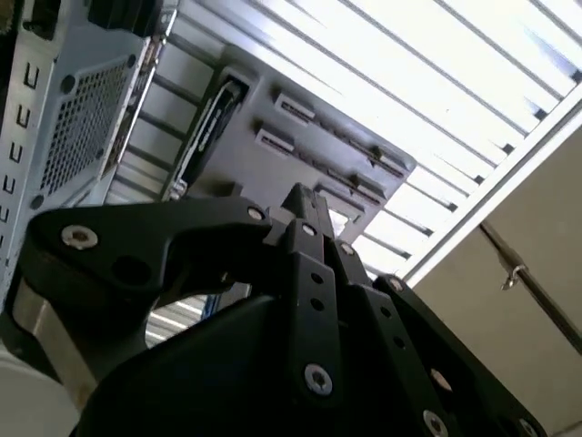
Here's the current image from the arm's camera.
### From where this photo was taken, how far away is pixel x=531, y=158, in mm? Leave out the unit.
366

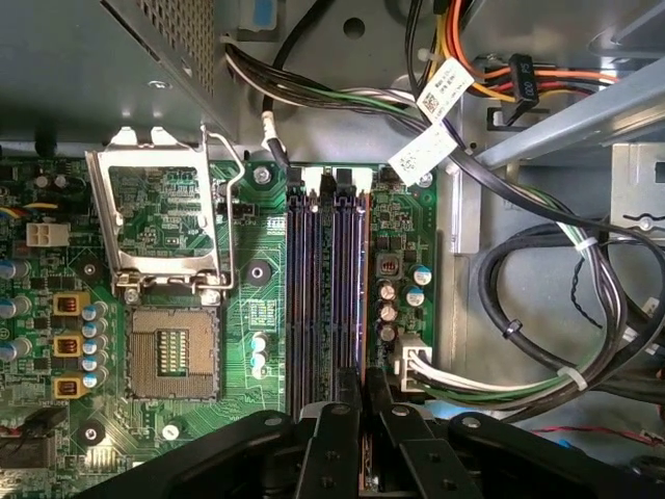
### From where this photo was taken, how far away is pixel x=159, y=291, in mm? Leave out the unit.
181

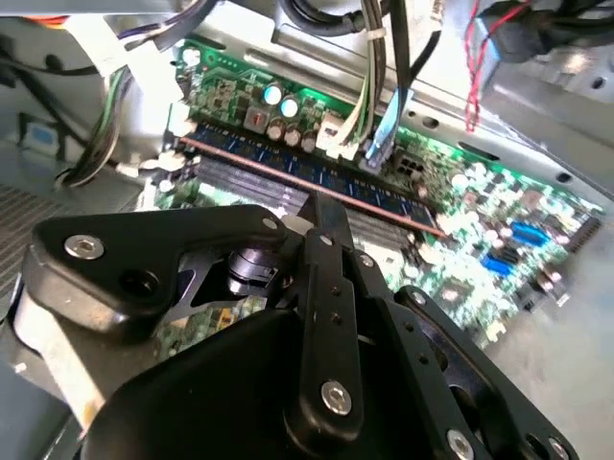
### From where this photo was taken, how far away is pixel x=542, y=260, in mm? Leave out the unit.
229

